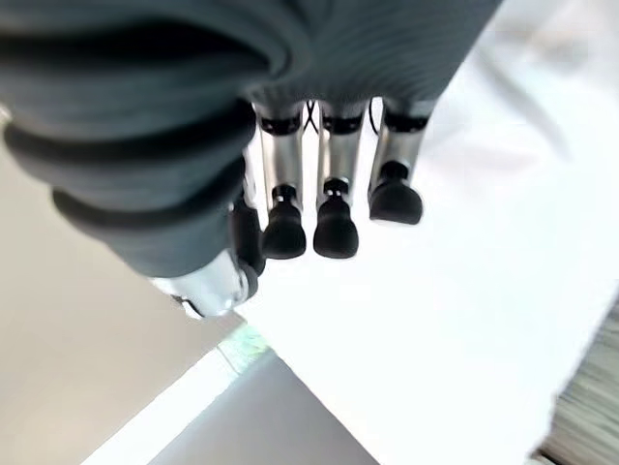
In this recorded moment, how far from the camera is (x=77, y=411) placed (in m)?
1.06

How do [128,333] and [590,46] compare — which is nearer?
[590,46]

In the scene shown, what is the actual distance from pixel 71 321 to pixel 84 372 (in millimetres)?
195

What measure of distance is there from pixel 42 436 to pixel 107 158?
4.726 feet

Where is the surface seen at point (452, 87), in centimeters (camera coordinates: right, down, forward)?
(12.5, -12.7, 24.2)

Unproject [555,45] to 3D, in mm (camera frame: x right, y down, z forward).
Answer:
(175, -136, 201)

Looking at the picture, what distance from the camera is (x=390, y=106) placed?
10.2 cm

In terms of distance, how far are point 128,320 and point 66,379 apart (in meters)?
0.27

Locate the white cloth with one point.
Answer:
(463,292)

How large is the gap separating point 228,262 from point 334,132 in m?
0.07

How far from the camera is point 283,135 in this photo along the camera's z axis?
127mm

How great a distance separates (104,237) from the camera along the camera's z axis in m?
0.06

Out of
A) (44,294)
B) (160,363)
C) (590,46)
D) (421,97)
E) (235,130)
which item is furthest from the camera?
(160,363)

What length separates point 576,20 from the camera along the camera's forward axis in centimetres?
18.9

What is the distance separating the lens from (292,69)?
67 millimetres

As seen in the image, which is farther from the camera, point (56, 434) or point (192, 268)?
point (56, 434)

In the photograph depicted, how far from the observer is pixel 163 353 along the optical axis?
115.8 centimetres

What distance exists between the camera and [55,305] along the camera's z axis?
965 millimetres
